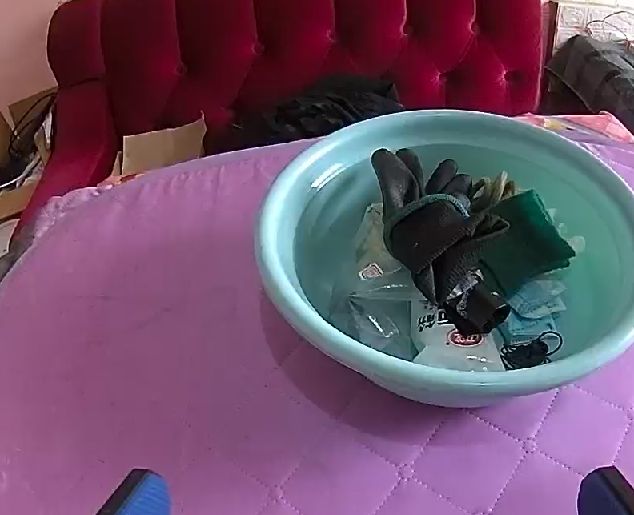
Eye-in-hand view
In this picture, how far from the camera is point (572, 67)?
Answer: 122.5 centimetres
I'd like the distance from the camera to point (475, 412).
Answer: 30.3 centimetres
Give the depth of point (273, 485) relative to the camera.
Answer: 28.5 centimetres
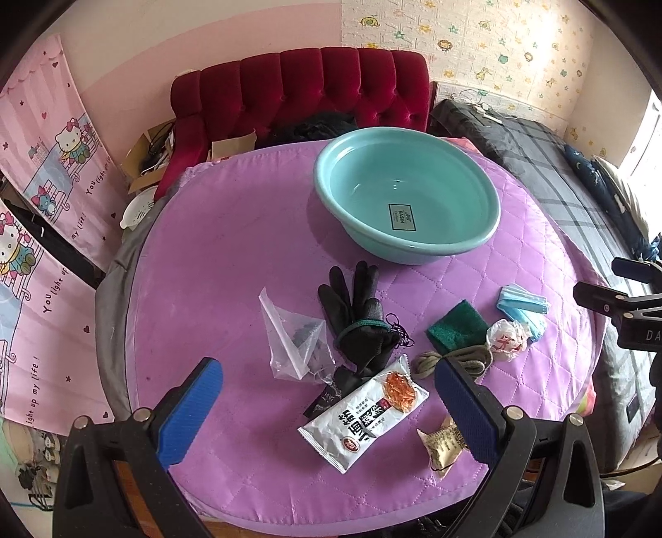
In this picture, how far from the camera is point (267, 437)?
Answer: 25.3 centimetres
I'd like the distance from the camera to point (296, 94).
Answer: 88.4 centimetres
Give the depth of point (414, 338) relative to the camera.
Answer: 30.6 centimetres
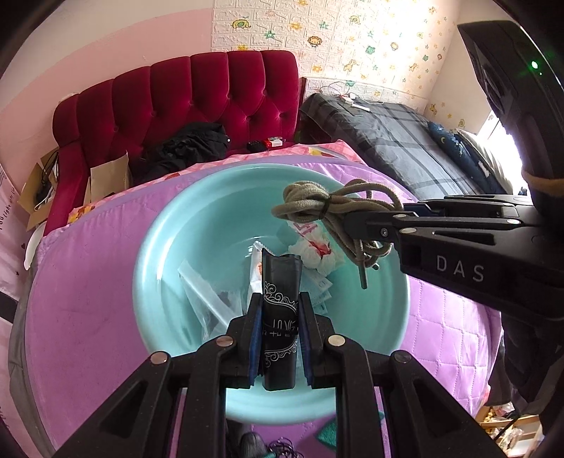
In this picture, how far from the camera is point (373, 146)?
Answer: 87.3 centimetres
I'd like the distance from the camera to point (380, 92).
Answer: 121.1 centimetres
Give the depth of point (421, 106) relative to the camera.
Answer: 144.1 centimetres
